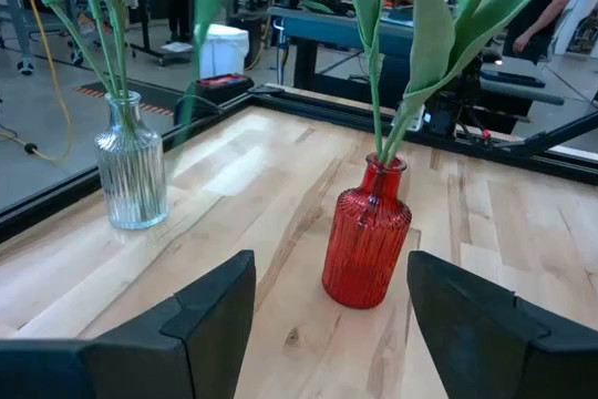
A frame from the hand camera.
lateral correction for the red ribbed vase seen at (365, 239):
right
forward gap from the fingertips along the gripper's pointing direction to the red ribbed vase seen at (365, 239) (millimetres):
145
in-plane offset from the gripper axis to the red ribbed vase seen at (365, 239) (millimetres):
38 to the right, 62 down
